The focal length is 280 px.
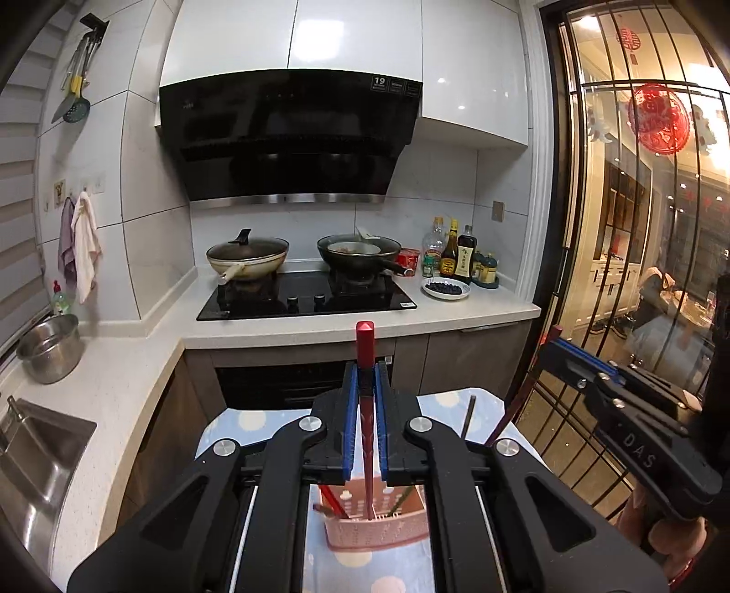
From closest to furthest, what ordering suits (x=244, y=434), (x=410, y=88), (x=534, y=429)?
1. (x=244, y=434)
2. (x=410, y=88)
3. (x=534, y=429)

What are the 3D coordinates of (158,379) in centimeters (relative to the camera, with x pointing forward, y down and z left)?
(52.5, 20.3, 50.4)

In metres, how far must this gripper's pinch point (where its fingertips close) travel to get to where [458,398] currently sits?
0.59

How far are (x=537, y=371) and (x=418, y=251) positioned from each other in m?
1.21

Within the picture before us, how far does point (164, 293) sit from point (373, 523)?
0.99m

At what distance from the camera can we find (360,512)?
326 mm

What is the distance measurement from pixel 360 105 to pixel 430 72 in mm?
299

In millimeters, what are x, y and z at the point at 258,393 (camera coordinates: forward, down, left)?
(851, 326, 360)

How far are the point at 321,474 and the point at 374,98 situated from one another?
981mm

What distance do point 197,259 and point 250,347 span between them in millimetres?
697

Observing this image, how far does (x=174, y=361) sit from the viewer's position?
633mm

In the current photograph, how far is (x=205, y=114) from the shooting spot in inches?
25.99

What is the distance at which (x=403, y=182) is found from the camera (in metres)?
1.28

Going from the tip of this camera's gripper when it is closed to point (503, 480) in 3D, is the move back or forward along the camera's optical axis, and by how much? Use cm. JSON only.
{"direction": "back", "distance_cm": 7.9}

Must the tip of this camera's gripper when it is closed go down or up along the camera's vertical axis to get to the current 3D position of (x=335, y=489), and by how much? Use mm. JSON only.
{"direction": "down", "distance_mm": 211}

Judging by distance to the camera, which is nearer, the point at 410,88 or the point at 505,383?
the point at 410,88

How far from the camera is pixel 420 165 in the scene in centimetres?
127.1

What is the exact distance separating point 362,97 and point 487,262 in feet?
2.87

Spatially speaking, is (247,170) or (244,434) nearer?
(244,434)

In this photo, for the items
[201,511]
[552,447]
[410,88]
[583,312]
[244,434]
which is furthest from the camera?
[583,312]

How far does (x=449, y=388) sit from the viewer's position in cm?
105.4

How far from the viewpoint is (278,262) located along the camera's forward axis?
3.162 ft

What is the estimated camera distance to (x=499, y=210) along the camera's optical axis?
3.949ft

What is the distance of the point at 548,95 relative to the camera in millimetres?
737

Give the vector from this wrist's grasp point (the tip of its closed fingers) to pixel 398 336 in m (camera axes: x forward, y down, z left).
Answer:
(0.762, 0.095, -0.105)

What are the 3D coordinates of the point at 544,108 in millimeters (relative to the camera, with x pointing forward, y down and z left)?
(770, -760, -726)

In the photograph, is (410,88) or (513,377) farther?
(513,377)
